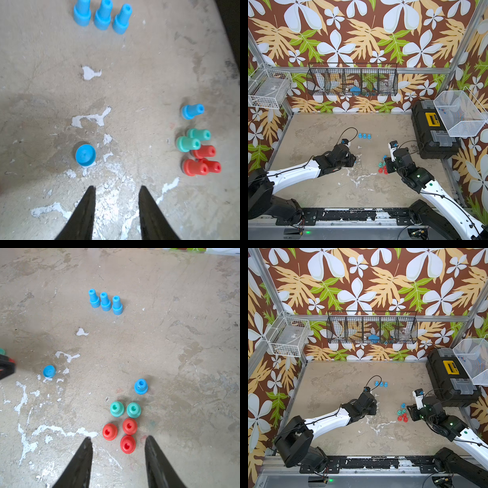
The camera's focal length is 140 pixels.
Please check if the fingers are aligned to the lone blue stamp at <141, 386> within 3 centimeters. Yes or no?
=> No.
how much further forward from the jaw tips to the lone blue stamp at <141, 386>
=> Approximately 14.7 centimeters.
